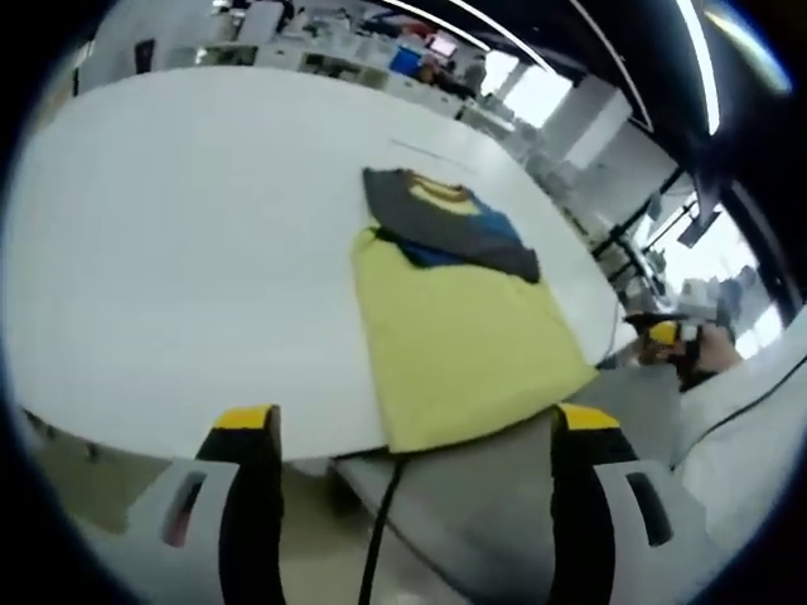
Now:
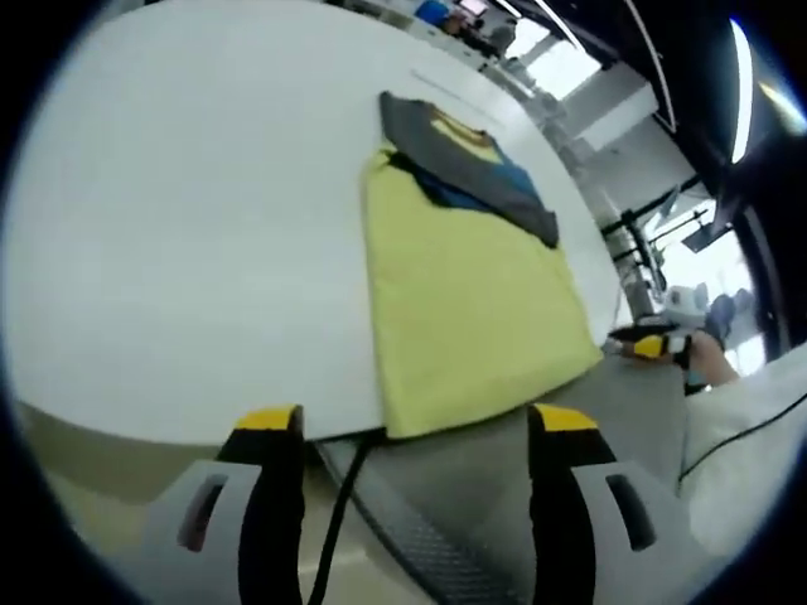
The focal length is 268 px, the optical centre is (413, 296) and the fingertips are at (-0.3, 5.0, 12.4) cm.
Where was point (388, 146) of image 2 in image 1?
[373, 223]
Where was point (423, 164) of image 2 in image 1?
[405, 234]
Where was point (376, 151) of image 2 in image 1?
[363, 229]
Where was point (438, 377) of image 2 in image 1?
[430, 406]
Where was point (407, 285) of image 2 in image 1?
[400, 339]
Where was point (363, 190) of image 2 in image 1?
[356, 266]
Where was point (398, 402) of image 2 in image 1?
[398, 426]
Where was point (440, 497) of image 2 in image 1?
[446, 503]
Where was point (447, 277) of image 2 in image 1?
[433, 328]
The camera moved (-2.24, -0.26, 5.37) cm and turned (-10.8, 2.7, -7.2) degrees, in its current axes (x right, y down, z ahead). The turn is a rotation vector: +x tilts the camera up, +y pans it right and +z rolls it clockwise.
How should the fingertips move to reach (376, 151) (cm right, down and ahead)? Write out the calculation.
In image 1: (363, 229)
Lens distortion: too large to triangulate
Depth ~ 23.0 cm
Right of the camera ~ -3.6 cm
Down from the camera ~ -13.9 cm
Offset = (right, down, depth) - fingertips = (-3.6, -13.9, 23.0) - (-0.3, 5.0, 12.4) = (-3.3, -18.9, 10.6) cm
Would closing now pinch that exact spot? no
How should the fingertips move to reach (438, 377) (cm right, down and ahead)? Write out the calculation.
In image 1: (430, 406)
Lens distortion: small
With the camera's turn undone = (430, 406) rotated by (10.8, -2.7, 7.2) degrees = (407, 351)
Disparity in x = 407 - 438 = -31 px
Pixels from centre = 407 - 413 = -6 px
Depth = (focal length * move right - pixels from centre * move ahead) / disparity = (268 * (-2.24) - (-6) * 5.37) / (-31) = (-600.32 - (-32.22)) / (-31) = -568.1 / (-31) = 18.3 cm
Right of the camera ~ 1.7 cm
Down from the camera ~ 5.8 cm
Offset = (right, down, depth) - fingertips = (1.7, 5.8, 18.3) - (-0.3, 5.0, 12.4) = (2.0, 0.8, 5.9) cm
Would closing now pinch that exact spot? no
